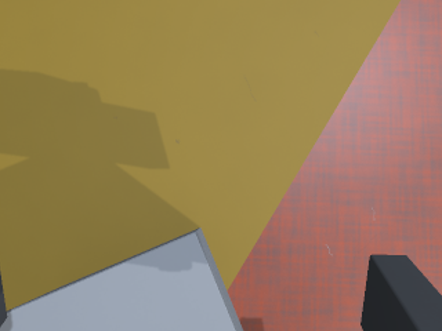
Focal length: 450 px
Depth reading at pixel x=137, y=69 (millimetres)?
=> 192 mm.
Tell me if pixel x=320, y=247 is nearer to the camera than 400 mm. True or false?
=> True.
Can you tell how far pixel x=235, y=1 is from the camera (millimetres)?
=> 196 mm.
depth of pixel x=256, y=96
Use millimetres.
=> 191 mm.
